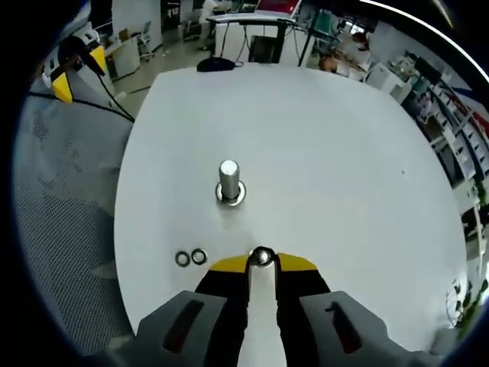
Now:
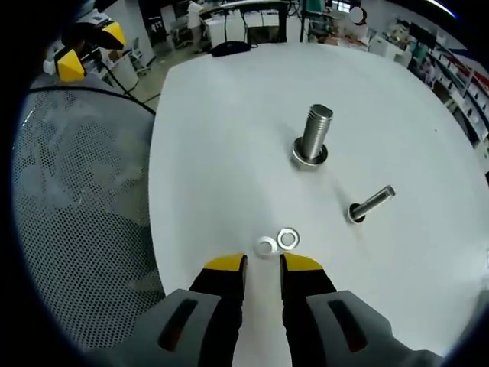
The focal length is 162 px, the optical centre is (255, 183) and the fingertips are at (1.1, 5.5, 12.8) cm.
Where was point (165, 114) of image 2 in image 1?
[142, 126]
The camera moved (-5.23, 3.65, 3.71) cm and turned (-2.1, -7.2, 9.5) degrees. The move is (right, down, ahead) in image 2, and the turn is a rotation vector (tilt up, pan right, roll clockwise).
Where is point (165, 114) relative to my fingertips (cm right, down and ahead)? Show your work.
In image 1: (142, 126)
Lens distortion: too large to triangulate
Depth by eye ≈ 22.6 cm
Right of the camera ≈ -15.3 cm
Down from the camera ≈ -11.8 cm
Offset = (right, down, depth) - fingertips = (-15.3, -11.8, 22.6) - (1.1, 5.5, 12.8) = (-16.4, -17.3, 9.8) cm
Is that point where the fingertips would close? no
